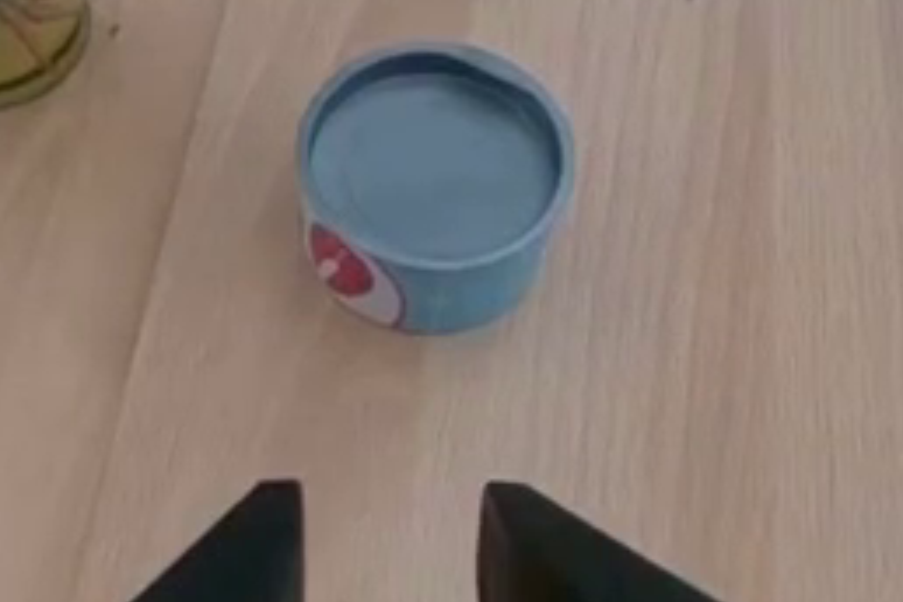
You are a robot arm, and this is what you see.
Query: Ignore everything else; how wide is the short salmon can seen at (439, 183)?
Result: around 6.2 cm
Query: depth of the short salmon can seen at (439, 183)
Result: around 27.1 cm
